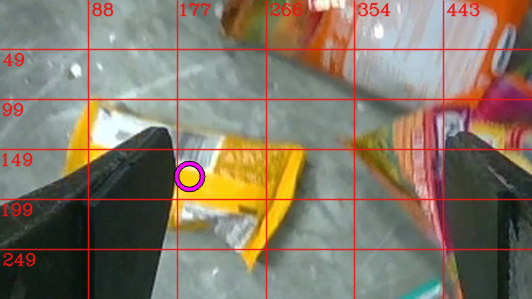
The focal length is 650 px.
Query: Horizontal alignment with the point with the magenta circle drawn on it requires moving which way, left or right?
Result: Left
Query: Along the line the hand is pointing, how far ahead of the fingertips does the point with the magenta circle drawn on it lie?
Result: 8.2 centimetres
